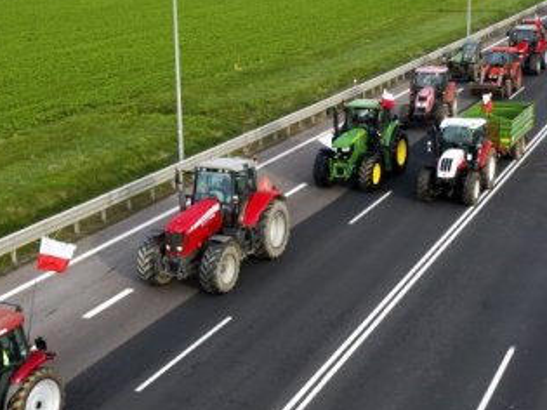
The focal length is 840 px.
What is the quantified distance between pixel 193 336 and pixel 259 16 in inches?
2042

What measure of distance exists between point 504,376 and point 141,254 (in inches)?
323

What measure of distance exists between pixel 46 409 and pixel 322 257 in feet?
28.9

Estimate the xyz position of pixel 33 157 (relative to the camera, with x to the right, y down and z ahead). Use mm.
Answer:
(-8258, -1651, 28959)

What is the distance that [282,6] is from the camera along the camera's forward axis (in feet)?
237

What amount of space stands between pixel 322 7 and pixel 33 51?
1096 inches

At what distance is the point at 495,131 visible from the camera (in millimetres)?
26764

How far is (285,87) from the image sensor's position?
130ft

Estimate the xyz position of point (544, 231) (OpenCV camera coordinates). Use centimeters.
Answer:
(708, 70, 2171)

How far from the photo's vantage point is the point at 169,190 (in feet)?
85.3

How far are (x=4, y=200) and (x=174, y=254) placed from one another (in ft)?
27.6

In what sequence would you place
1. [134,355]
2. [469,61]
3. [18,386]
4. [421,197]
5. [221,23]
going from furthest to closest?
[221,23] > [469,61] > [421,197] > [134,355] > [18,386]

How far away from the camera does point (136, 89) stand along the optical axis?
40020mm

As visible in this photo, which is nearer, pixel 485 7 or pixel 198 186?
pixel 198 186

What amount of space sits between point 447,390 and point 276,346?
11.3 ft

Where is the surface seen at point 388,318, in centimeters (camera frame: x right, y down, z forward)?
(238, 235, 1731)

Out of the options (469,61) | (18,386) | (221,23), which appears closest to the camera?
(18,386)

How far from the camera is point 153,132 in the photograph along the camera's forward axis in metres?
31.6

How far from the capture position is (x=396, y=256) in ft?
67.2

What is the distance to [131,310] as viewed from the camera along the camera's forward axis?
18.0m

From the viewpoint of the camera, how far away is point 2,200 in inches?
958

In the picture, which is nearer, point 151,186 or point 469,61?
point 151,186

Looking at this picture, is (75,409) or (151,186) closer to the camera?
(75,409)
